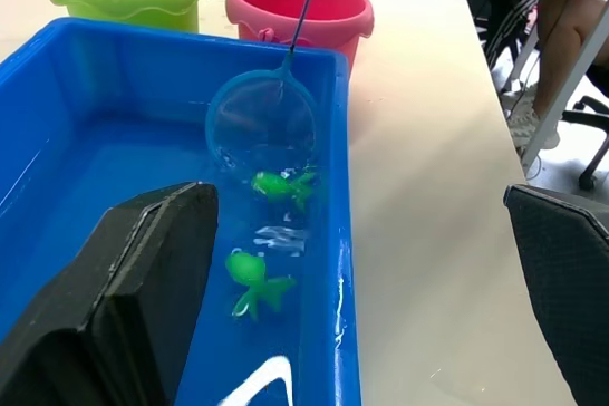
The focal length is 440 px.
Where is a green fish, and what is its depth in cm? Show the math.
Location: (245, 268)
Edges: (233, 316), (264, 264)
Size in pixels = sqrt((264 - 233)**2 + (316 - 264)**2) = 61 px
Physical size ~ 3.0 cm
Depth = focal length * physical size / size in pixels = 440 * 3.0 / 61 = 21.6 cm
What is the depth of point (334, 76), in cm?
28.0
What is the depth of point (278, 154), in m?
0.30
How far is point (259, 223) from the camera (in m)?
0.26
